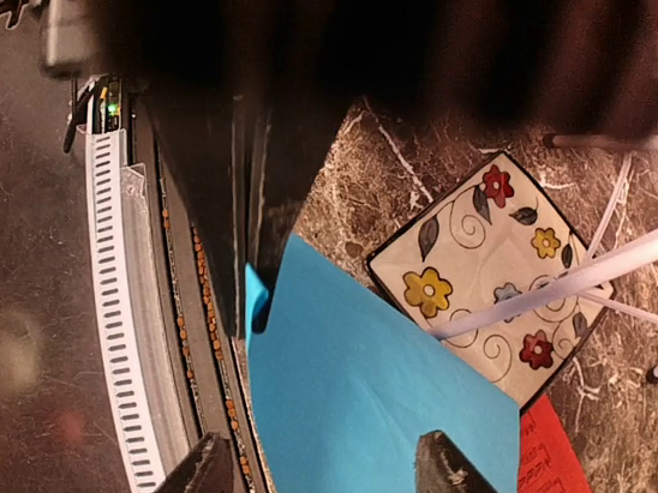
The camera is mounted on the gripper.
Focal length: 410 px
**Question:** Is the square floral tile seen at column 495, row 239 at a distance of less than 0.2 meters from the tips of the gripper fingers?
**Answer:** no

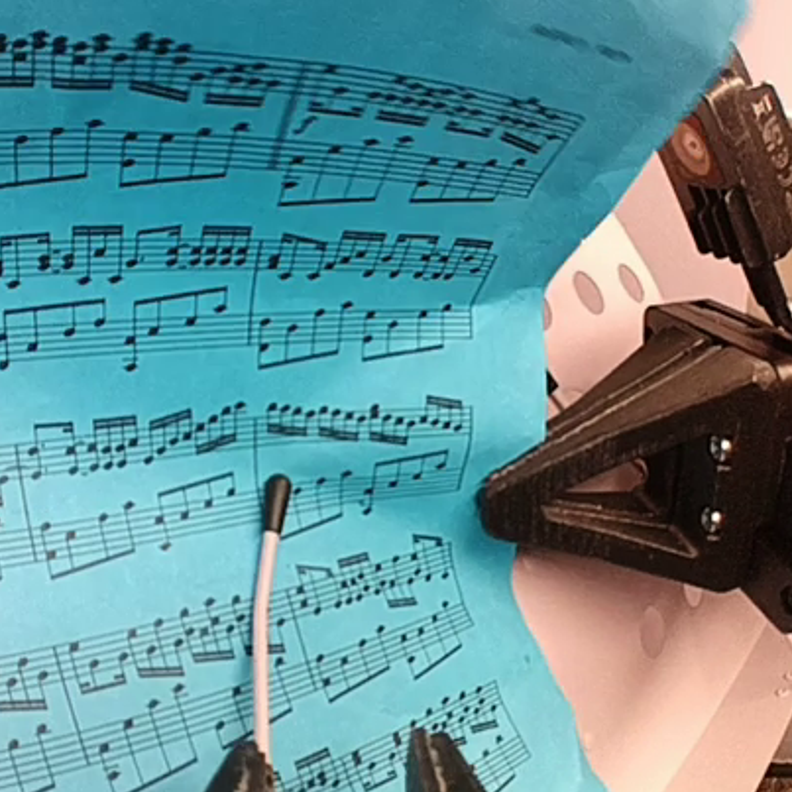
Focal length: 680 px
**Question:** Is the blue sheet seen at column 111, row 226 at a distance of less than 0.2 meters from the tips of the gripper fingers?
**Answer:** yes

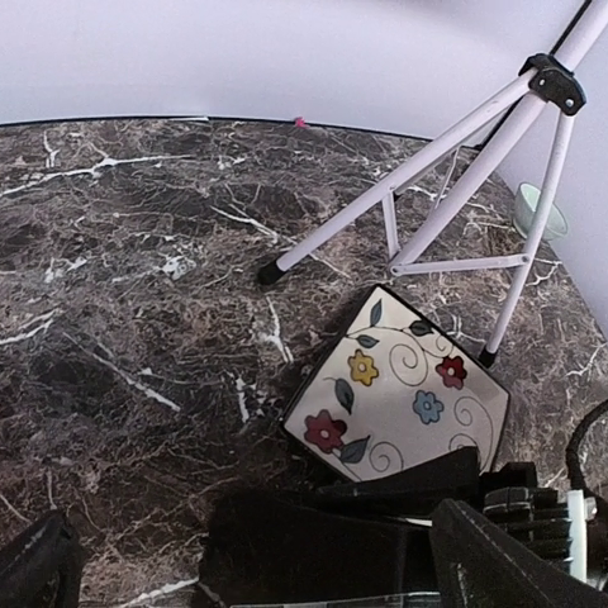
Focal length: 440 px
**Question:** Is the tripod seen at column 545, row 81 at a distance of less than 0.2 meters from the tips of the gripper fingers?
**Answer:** no

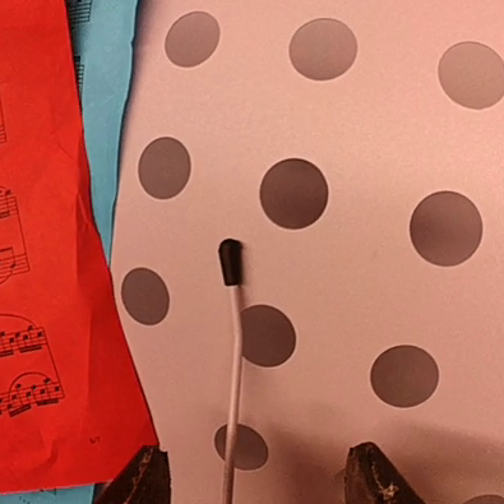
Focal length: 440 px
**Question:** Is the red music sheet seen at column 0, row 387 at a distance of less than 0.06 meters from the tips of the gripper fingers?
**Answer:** no

